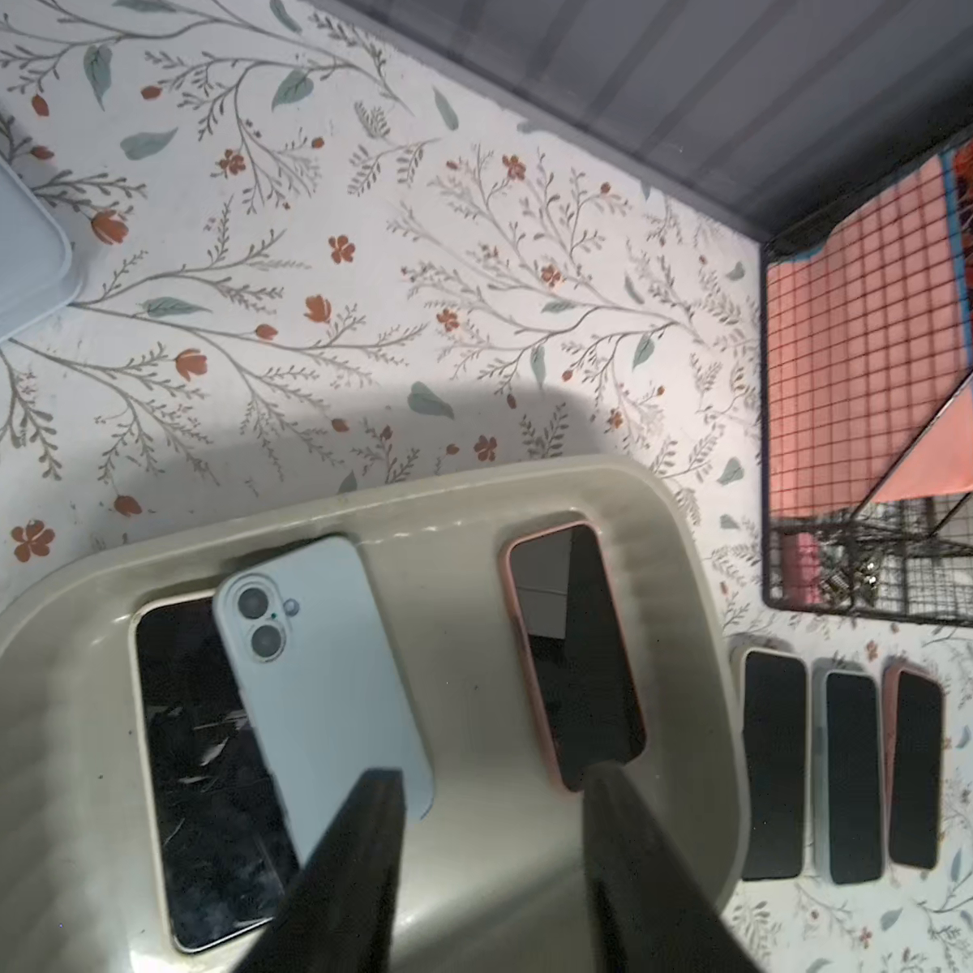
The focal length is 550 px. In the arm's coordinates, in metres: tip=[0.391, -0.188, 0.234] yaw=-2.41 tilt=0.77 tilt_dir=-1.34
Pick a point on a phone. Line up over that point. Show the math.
Phone: at (299, 619)
Going straight down, the gripper lands at: (316, 668)
Gap right in the image: about -0.010 m
Gap up in the image: about 0.022 m
Image right, in the arm's axes = (cos(yaw), sin(yaw)) = (cos(-2.41), sin(-2.41)) = (-0.744, -0.668)
Image up, in the arm's axes = (-sin(yaw), cos(yaw)) = (0.668, -0.744)
Move = gap right * image right + gap up * image up = -0.010 * (-0.744, -0.668) + 0.022 * (0.668, -0.744) = (0.022, -0.010) m
New position = tip + move = (0.391, -0.188) + (0.022, -0.010) = (0.413, -0.198) m
Distance to move = sqrt(0.022^2 + (-0.010)^2) = 0.024 m
Lined up already (within 0.02 m)? 0.024 >= 0.02, so no
